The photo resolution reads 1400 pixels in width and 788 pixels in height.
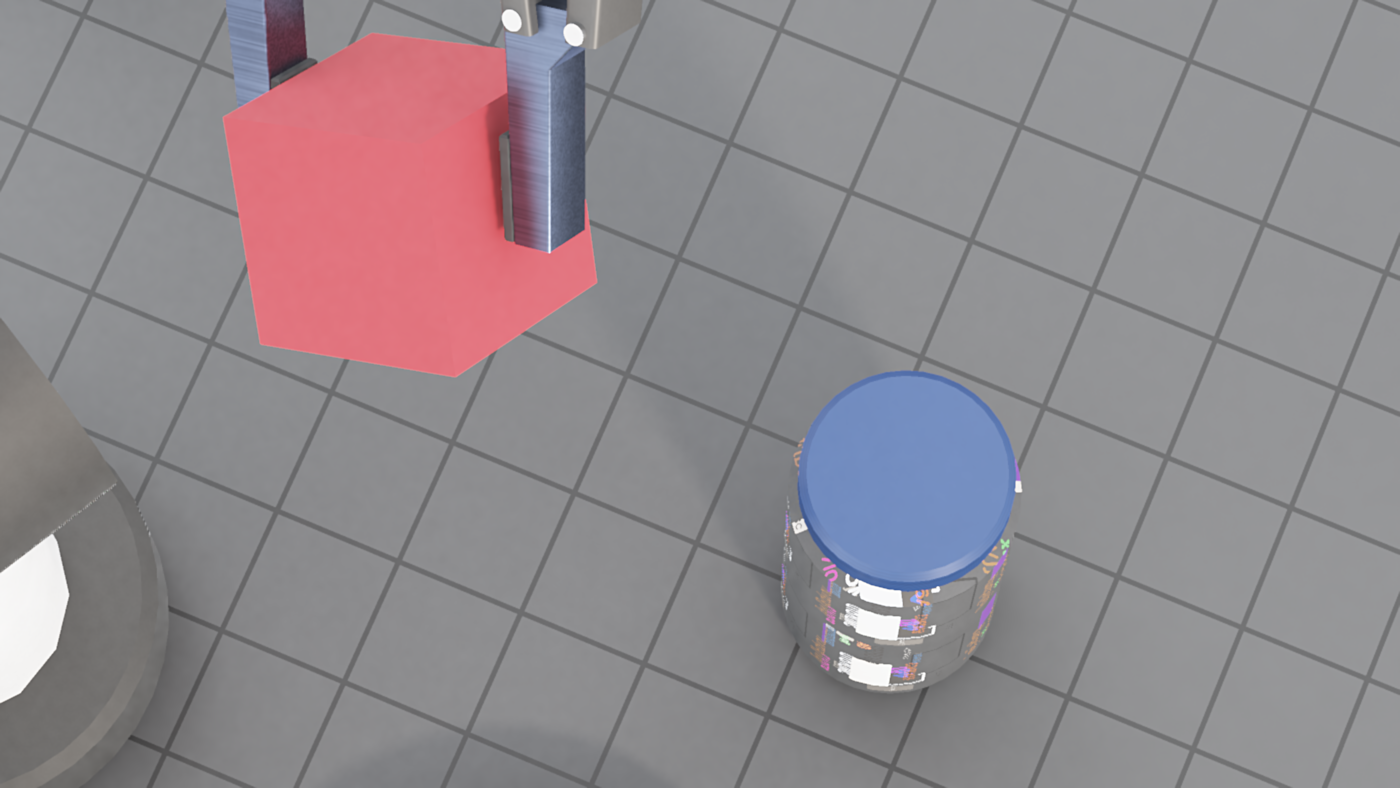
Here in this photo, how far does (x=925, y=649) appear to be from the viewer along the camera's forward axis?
1276mm

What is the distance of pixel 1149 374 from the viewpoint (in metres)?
1.358

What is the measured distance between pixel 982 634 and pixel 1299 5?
0.214 meters

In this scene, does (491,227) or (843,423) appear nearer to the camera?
(491,227)

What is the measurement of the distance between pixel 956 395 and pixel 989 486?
0.025m

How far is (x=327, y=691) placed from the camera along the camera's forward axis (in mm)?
1334

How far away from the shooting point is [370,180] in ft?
3.192

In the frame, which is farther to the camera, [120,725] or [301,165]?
[120,725]

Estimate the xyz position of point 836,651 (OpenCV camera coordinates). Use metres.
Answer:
(0.037, 0.070, 1.295)

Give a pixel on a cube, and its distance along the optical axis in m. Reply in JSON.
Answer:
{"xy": [390, 210], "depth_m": 0.973}

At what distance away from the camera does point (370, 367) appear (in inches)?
53.50

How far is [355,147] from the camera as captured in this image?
97.2 centimetres

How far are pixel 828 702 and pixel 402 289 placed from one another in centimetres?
38.2

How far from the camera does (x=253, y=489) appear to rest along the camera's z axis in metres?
1.350

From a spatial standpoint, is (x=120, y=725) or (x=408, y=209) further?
(x=120, y=725)

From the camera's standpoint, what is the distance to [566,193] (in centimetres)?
97.9

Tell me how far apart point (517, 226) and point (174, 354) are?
39.5cm

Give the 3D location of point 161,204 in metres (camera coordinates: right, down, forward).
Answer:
(-0.154, -0.054, 1.371)
